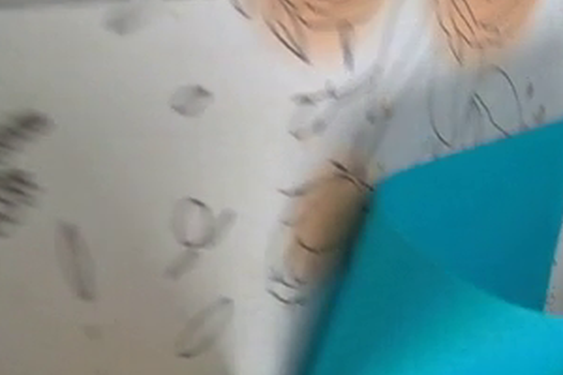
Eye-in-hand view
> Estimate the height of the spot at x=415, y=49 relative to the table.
0.0 centimeters
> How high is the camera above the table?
5.3 centimeters
